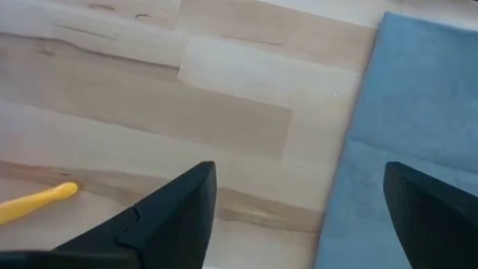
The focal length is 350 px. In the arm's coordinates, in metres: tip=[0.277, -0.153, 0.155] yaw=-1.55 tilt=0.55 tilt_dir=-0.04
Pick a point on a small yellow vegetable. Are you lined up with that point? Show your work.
Small yellow vegetable: pixel (13, 209)
Where the gripper would land: (284, 181)
Offset right in the picture ≈ -0.195 m
Offset up in the picture ≈ -0.021 m
Picture right, in the arm's axes = (cos(yaw), sin(yaw)) = (cos(-1.55), sin(-1.55)) = (0.021, -1.000)
Picture up, in the arm's axes = (-sin(yaw), cos(yaw)) = (1.000, 0.021)
Move = offset right * picture right + offset up * picture up = -0.195 * (0.021, -1.000) + (-0.021) * (1.000, 0.021) = (-0.025, 0.195) m
New position = tip + move = (0.277, -0.153) + (-0.025, 0.195) = (0.252, 0.042) m
Distance to move = sqrt((-0.025)^2 + 0.195^2) = 0.197 m
Lined up (within 0.02 m)? 0.197 >= 0.02, so no
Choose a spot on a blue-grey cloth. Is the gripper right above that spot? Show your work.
Blue-grey cloth: pixel (424, 119)
Where the gripper would land: (284, 181)
Offset right in the picture ≈ 0.116 m
Offset up in the picture ≈ 0.051 m
Picture right, in the arm's axes = (cos(yaw), sin(yaw)) = (cos(-1.55), sin(-1.55)) = (0.021, -1.000)
Picture up, in the arm's axes = (-sin(yaw), cos(yaw)) = (1.000, 0.021)
Move = offset right * picture right + offset up * picture up = 0.116 * (0.021, -1.000) + 0.051 * (1.000, 0.021) = (0.053, -0.115) m
New position = tip + move = (0.277, -0.153) + (0.053, -0.115) = (0.330, -0.268) m
Distance to move = sqrt(0.053^2 + (-0.115)^2) = 0.127 m
Lined up (within 0.02 m)? 0.127 >= 0.02, so no
